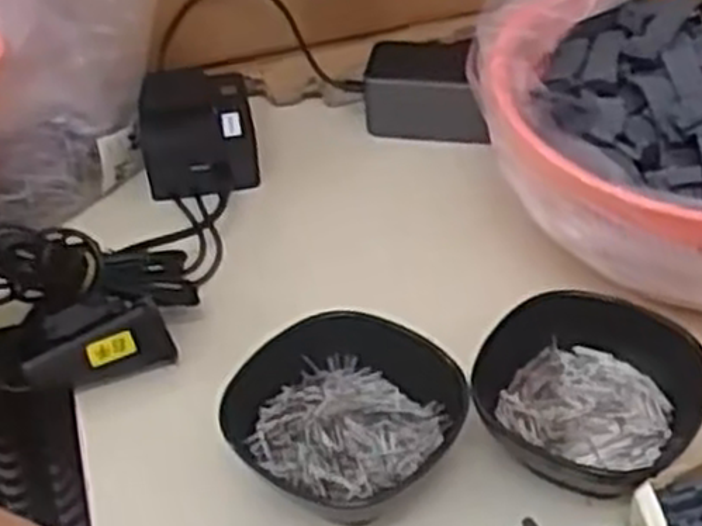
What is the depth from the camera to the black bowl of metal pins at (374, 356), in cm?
53.5
